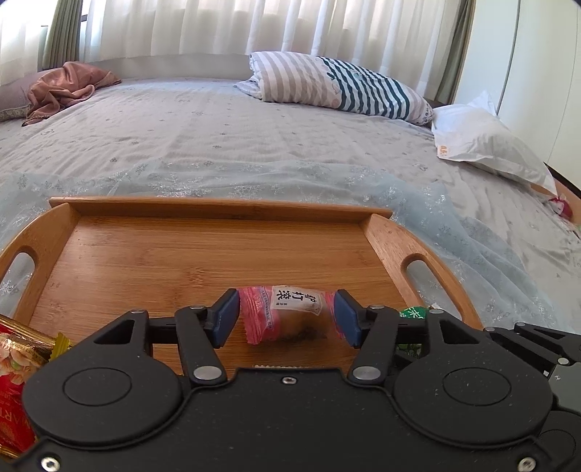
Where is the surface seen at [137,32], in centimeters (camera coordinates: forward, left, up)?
(97.6, 79.5, 103.4)

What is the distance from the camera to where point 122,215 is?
226 millimetres

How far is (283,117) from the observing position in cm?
71.0

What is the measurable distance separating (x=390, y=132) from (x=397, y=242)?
28.53 inches

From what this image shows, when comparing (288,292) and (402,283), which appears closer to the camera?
(288,292)

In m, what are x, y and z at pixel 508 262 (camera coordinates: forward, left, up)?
(0.264, -0.285, -0.044)

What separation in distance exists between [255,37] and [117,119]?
38.84 inches

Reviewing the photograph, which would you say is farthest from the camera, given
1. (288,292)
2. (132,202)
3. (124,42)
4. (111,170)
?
(124,42)

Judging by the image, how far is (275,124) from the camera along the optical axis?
24.45 inches

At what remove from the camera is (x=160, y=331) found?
0.091m

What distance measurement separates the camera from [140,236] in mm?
212

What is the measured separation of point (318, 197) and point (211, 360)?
28.6 centimetres

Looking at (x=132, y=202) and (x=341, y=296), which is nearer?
(x=341, y=296)

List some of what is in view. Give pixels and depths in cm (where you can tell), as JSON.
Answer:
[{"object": "green snack", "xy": [412, 313]}, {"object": "white pillow", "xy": [483, 145], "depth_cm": 68.1}, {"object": "pink cloth", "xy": [65, 87]}, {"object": "striped pillow", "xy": [338, 87], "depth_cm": 96.4}, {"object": "wooden tray", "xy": [218, 247], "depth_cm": 22.2}, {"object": "pink-wrapped snack", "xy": [291, 312], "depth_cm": 15.4}]

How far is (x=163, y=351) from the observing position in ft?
0.448

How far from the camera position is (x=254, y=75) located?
3.159 ft

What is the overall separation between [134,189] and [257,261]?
175mm

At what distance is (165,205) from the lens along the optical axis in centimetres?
23.4
